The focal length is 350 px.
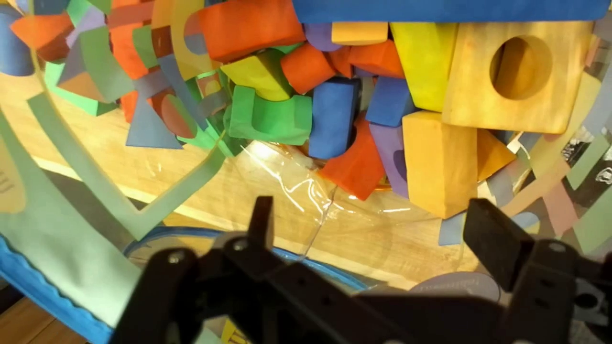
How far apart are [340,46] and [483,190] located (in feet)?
0.527

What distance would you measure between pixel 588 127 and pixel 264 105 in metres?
0.249

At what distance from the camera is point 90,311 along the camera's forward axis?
0.204 metres

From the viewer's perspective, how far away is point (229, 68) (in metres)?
0.302

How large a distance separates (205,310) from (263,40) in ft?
0.683

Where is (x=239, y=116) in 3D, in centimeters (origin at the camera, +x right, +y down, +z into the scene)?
(-6.2, -5.2, 32.3)

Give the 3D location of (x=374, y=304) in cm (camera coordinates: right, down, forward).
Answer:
(1.7, 3.4, 9.0)

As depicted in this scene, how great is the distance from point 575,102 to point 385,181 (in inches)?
6.59

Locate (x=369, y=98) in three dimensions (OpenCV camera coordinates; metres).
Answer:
(0.059, -0.070, 0.334)

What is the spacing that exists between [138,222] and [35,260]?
0.058 metres

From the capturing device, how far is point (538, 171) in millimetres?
236

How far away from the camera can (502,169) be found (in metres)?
0.276

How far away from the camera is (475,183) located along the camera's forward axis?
27.0cm

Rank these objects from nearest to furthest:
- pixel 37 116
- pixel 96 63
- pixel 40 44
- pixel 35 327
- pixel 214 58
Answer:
pixel 37 116
pixel 96 63
pixel 214 58
pixel 40 44
pixel 35 327

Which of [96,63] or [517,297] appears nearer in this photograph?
[517,297]

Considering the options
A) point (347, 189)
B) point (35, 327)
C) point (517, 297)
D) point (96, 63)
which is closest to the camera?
point (517, 297)

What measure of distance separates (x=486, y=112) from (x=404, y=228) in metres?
0.211

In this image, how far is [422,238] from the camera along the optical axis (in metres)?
0.406

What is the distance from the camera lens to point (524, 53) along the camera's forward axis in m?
0.233

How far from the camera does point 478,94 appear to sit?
219 millimetres

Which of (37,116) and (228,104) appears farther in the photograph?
(228,104)

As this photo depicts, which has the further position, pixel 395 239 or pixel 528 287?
pixel 395 239

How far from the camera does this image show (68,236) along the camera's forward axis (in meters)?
0.203
